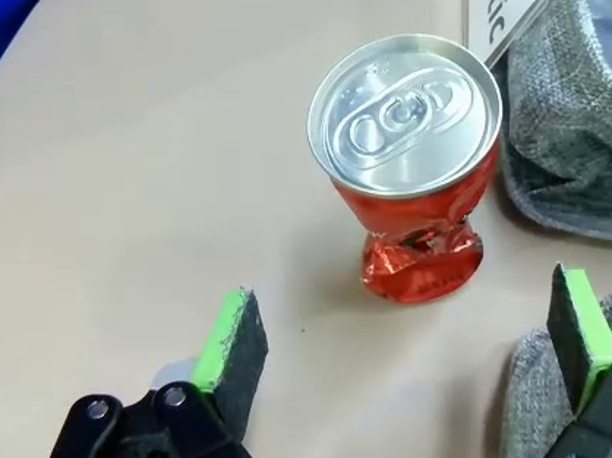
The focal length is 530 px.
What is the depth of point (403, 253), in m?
0.197
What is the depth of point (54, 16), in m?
0.330
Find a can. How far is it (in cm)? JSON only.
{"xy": [406, 113], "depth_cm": 13.7}
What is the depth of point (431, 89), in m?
0.140
